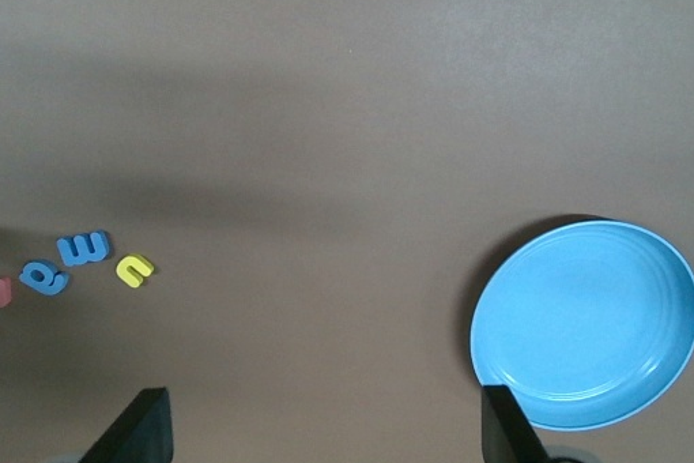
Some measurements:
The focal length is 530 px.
the blue plate seen at column 587, row 326 ahead of fingertips along the gripper's axis (inches): 11.2
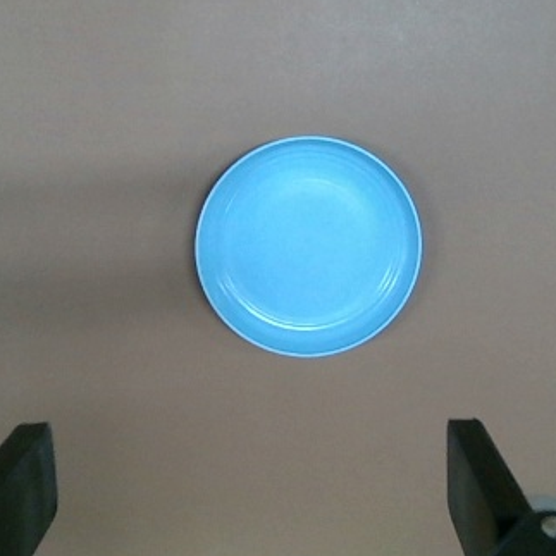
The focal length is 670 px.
the blue plate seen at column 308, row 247 ahead of fingertips along the gripper's axis (inches): 17.0
